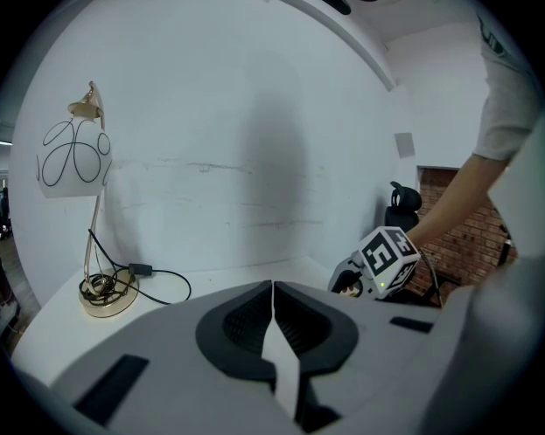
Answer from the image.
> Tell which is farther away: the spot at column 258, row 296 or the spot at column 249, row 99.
The spot at column 249, row 99 is further away.
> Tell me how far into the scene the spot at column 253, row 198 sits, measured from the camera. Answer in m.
The depth is 0.375 m.
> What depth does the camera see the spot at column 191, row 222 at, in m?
Approximately 0.314 m.
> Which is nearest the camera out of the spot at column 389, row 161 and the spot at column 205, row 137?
The spot at column 205, row 137 is closer.
